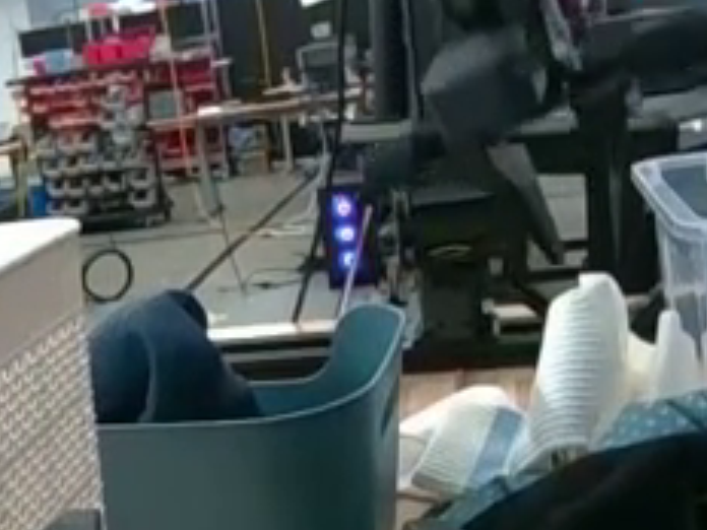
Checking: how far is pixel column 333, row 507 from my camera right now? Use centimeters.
41.0 centimeters from the camera.
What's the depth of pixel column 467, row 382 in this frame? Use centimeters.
It's 74.3 centimeters away.
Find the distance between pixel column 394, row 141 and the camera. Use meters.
Roughly 0.733 meters from the viewpoint.
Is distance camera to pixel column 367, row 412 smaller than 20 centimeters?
No
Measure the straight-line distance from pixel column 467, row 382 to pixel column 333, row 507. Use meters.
Around 0.345 meters.
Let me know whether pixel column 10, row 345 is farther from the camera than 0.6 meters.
No
